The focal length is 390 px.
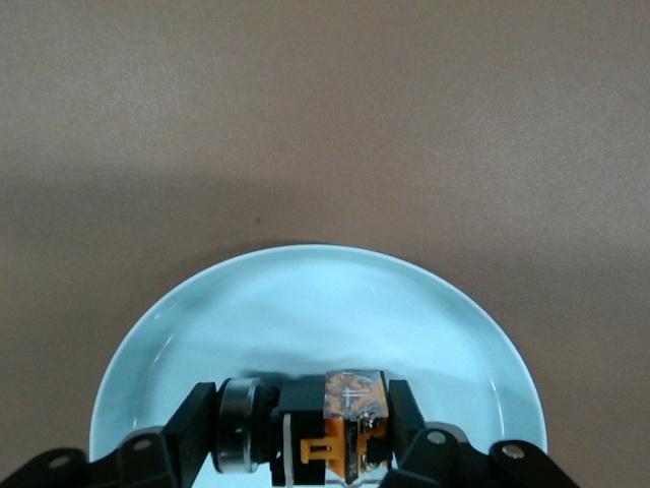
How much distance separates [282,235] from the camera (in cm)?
17.0

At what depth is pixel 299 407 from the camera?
0.14 m

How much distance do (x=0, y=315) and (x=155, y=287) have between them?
0.07m

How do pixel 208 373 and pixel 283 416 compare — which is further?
pixel 208 373

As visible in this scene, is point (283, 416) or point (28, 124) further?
point (28, 124)

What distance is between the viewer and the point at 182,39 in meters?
0.16

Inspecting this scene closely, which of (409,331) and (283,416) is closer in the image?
(283,416)

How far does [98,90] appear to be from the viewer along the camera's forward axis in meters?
0.16

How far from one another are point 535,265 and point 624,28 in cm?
9.9

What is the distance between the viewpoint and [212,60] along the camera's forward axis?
0.523ft

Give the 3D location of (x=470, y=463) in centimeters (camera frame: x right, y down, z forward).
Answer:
(3.9, 5.8, 10.6)

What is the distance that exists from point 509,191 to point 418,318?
66mm

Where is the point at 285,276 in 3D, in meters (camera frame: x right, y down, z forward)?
(-0.018, 0.012, 0.169)

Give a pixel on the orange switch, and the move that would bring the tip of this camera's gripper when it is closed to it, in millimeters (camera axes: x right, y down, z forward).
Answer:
(349, 412), offset (18, -4, -24)

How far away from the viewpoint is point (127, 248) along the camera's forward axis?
17.2 centimetres

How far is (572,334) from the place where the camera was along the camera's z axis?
17.4cm

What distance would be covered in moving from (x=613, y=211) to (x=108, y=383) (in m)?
0.23

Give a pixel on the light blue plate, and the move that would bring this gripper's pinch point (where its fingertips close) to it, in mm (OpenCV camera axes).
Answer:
(304, 306), offset (0, -37, 8)

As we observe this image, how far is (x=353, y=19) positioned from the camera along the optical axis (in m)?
0.16
